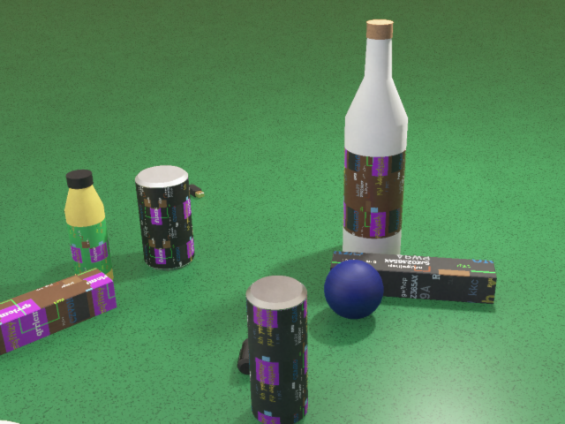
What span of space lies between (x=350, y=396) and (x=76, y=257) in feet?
1.252

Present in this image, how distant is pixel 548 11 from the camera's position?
99.72 inches

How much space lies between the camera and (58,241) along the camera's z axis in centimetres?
99.4

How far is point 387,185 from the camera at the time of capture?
868 mm

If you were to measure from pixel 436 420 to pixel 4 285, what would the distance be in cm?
55.0

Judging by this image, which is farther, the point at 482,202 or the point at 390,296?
the point at 482,202

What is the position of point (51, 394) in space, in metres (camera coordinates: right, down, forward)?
(-0.227, 0.179, 0.699)

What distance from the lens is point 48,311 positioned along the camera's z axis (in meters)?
0.779

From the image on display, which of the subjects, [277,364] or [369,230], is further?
[369,230]

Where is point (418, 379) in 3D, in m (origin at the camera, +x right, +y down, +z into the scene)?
(0.135, 0.166, 0.708)

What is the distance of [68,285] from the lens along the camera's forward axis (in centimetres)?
81.3

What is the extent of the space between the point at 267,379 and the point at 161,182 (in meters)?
0.330

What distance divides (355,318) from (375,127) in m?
0.223

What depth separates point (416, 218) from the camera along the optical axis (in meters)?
1.038

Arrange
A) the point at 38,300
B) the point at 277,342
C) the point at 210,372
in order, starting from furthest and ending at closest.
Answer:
the point at 38,300, the point at 210,372, the point at 277,342

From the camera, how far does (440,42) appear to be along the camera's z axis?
2.108 meters

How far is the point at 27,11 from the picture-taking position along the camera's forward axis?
2.771 m
